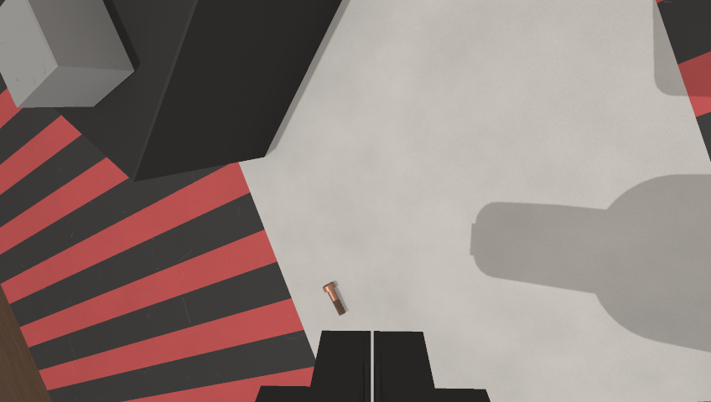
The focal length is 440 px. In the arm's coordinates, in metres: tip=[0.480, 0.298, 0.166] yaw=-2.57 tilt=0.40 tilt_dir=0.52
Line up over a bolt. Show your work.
Bolt: at (334, 297)
Going straight down, the gripper lands at: (456, 244)
Error right in the image ≈ -0.073 m
Error up in the image ≈ -0.043 m
Image right, in the arm's axes = (cos(yaw), sin(yaw)) = (cos(-2.57), sin(-2.57)) = (-0.841, -0.541)
Image up, in the arm's axes = (-sin(yaw), cos(yaw)) = (0.541, -0.841)
Move = error right * image right + error up * image up = -0.073 * (-0.841, -0.541) + (-0.043) * (0.541, -0.841) = (0.038, 0.076) m
Goal = tip + move = (0.480, 0.298) + (0.038, 0.076) = (0.518, 0.374) m
Distance to move = sqrt(0.038^2 + 0.076^2) = 0.085 m
Lined up to begin with (within 0.02 m)? 0.085 >= 0.02, so no
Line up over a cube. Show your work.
Cube: at (59, 53)
Going straight down, the gripper lands at: (456, 244)
Error right in the image ≈ -0.115 m
Error up in the image ≈ 0.093 m
Image right, in the arm's axes = (cos(yaw), sin(yaw)) = (cos(-2.57), sin(-2.57)) = (-0.841, -0.541)
Image up, in the arm's axes = (-sin(yaw), cos(yaw)) = (0.541, -0.841)
Move = error right * image right + error up * image up = -0.115 * (-0.841, -0.541) + 0.093 * (0.541, -0.841) = (0.147, -0.016) m
Goal = tip + move = (0.480, 0.298) + (0.147, -0.016) = (0.627, 0.282) m
Distance to move = sqrt(0.147^2 + (-0.016)^2) = 0.148 m
Lined up to begin with (within 0.02 m)? 0.148 >= 0.02, so no
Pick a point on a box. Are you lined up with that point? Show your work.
Box: at (202, 81)
Going straight down, the gripper lands at: (456, 244)
Error right in the image ≈ -0.096 m
Error up in the image ≈ 0.084 m
Image right, in the arm's axes = (cos(yaw), sin(yaw)) = (cos(-2.57), sin(-2.57)) = (-0.841, -0.541)
Image up, in the arm's axes = (-sin(yaw), cos(yaw)) = (0.541, -0.841)
Move = error right * image right + error up * image up = -0.096 * (-0.841, -0.541) + 0.084 * (0.541, -0.841) = (0.126, -0.019) m
Goal = tip + move = (0.480, 0.298) + (0.126, -0.019) = (0.606, 0.279) m
Distance to move = sqrt(0.126^2 + (-0.019)^2) = 0.127 m
Lined up (within 0.02 m)? 0.127 >= 0.02, so no
